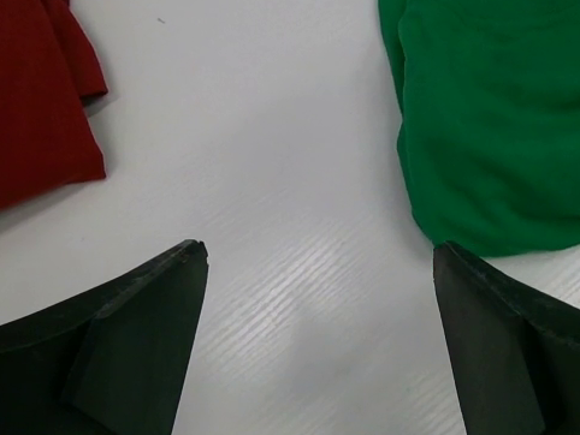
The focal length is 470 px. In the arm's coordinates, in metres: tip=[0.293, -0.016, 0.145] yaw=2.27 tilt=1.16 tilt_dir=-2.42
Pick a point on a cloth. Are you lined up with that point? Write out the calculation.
Cloth: at (552, 28)
Where the gripper would land if it went straight down: (343, 285)
Offset right in the picture ≈ 0.137 m
Offset up in the picture ≈ 0.159 m
Picture right, in the arm's axes = (cos(yaw), sin(yaw)) = (cos(2.27), sin(2.27)) = (-0.644, 0.765)
Picture up, in the arm's axes = (-sin(yaw), cos(yaw)) = (-0.765, -0.644)
Move = offset right * picture right + offset up * picture up = 0.137 * (-0.644, 0.765) + 0.159 * (-0.765, -0.644) = (-0.210, 0.002) m
Goal = tip + move = (0.293, -0.016) + (-0.210, 0.002) = (0.083, -0.014) m
Length of the move = sqrt((-0.210)^2 + 0.002^2) = 0.210 m
Lined up (within 0.02 m)? 0.210 >= 0.02, so no
